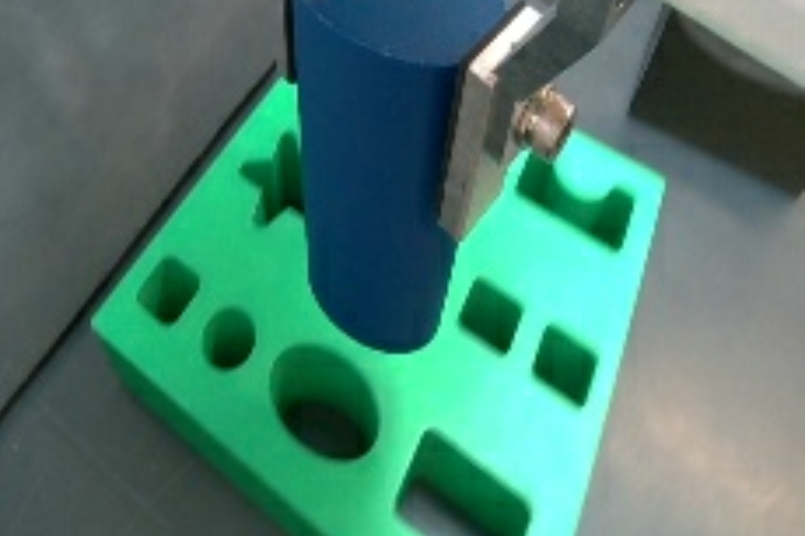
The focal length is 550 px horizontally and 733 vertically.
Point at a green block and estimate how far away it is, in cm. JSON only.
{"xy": [446, 485], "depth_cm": 27.0}
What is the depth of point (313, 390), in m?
0.292
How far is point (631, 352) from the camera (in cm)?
31.8
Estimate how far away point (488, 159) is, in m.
0.127
